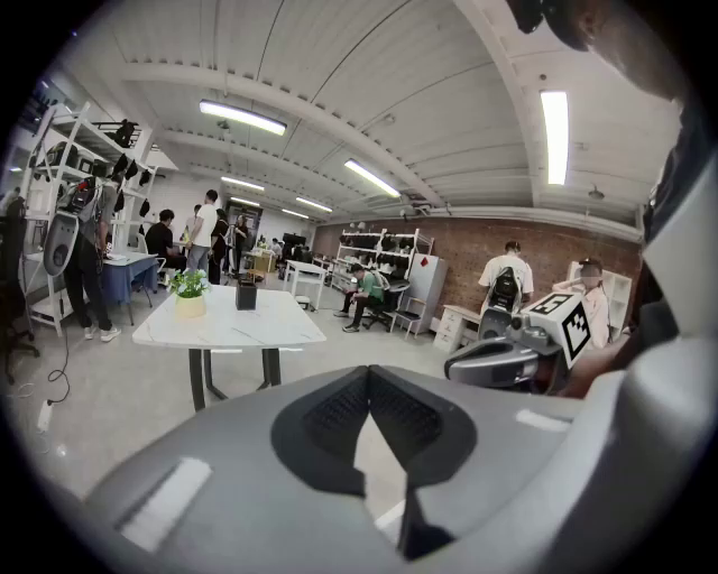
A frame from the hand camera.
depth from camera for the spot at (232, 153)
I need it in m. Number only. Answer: 2.46
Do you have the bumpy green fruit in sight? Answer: no
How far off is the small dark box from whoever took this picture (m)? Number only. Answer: 0.71
